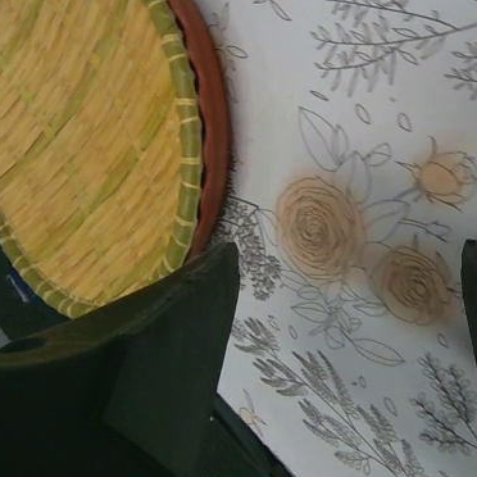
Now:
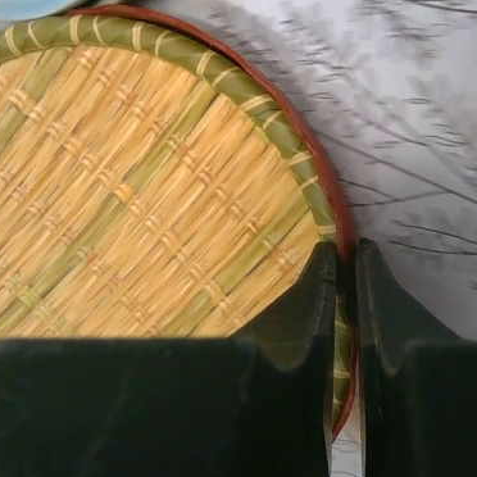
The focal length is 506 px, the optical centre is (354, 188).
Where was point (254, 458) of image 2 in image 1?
on the gripper
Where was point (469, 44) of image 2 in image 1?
out of view
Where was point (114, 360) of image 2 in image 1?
on the gripper
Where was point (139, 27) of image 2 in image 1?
out of view
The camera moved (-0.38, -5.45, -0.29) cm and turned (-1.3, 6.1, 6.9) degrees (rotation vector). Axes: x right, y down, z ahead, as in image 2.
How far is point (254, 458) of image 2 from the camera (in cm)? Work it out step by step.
Match in image 1: it moves with the camera, so can't triangulate
Depth by eye ≈ 3.9 cm
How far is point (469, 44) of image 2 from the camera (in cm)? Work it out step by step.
Match in image 1: out of view, so can't triangulate
Depth by eye ≈ 12.7 cm
